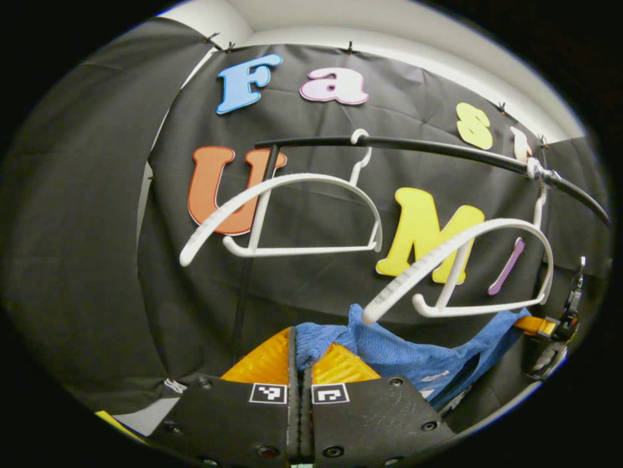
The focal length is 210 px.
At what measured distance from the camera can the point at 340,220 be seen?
21.87 inches

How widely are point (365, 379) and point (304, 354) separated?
3.7 cm

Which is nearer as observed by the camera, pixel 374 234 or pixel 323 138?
pixel 323 138

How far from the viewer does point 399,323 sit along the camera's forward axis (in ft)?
1.809

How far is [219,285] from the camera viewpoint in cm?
58.9

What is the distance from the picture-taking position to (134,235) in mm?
480

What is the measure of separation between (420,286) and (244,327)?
0.571 m

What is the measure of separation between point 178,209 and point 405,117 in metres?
0.801

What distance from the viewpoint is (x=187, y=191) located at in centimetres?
55.3

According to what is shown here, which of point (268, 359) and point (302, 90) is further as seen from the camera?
point (302, 90)

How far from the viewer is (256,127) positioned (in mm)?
538

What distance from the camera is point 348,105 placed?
52.3 centimetres

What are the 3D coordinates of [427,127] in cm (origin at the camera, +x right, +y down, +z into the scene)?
(38.3, -39.6, 51.7)

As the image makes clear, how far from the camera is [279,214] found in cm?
55.8

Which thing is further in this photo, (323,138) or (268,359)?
(323,138)

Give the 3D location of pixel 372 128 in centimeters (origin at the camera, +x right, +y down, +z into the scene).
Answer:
(18.5, -36.0, 53.1)

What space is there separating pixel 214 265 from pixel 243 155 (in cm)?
38.9

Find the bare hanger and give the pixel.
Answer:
[457, 266]
